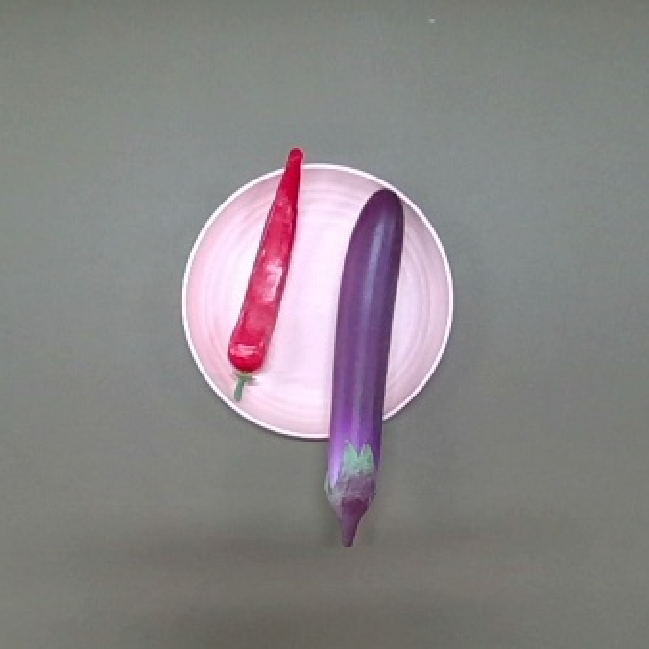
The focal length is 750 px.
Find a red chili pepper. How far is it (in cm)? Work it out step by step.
Position in the image: (264, 296)
Opposite edges: (234, 393), (301, 170)
Size in the image = sqrt((301 - 234)^2 + (393 - 170)^2) = 233 px
Real size: about 16.7 cm
Distance = focal length * real size / size in the image = 750 * 16.7 / 233 = 53.8 cm
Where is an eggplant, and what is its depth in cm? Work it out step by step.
Position in the image: (375, 248)
Opposite edges: (341, 538), (379, 190)
Size in the image = sqrt((379 - 341)^2 + (538 - 190)^2) = 350 px
Real size: about 24.3 cm
Distance = focal length * real size / size in the image = 750 * 24.3 / 350 = 52.1 cm
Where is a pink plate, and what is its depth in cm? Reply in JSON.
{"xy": [285, 398], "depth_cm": 56.8}
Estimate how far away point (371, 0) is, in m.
0.543
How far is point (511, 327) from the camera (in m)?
0.562
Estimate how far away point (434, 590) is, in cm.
58.2
